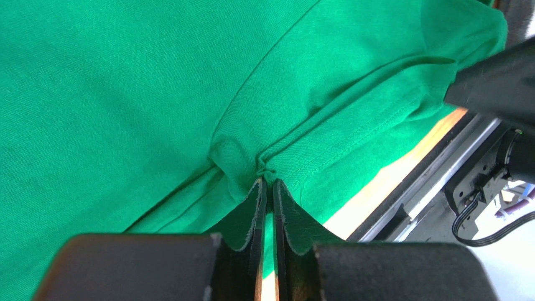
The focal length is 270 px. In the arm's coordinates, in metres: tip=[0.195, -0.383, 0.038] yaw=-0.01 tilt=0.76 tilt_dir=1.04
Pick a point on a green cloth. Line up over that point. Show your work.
Green cloth: pixel (173, 98)
Going straight down, the gripper lands at: (257, 177)
Error right in the picture ≈ -0.045 m
Error up in the picture ≈ 0.048 m
Picture right, in the arm's axes = (cos(yaw), sin(yaw)) = (cos(-0.01), sin(-0.01)) = (1.000, -0.010)
Picture up, in the arm's axes = (-sin(yaw), cos(yaw)) = (0.010, 1.000)
Move = error right × picture right + error up × picture up = -0.045 × (1.000, -0.010) + 0.048 × (0.010, 1.000) = (-0.045, 0.048) m
New position = tip + move = (0.195, -0.383) + (-0.045, 0.048) = (0.150, -0.335) m
Length of the move = √((-0.045)² + 0.048²) = 0.066 m
Already lined up (within 0.02 m)? 0.066 ≥ 0.02, so no
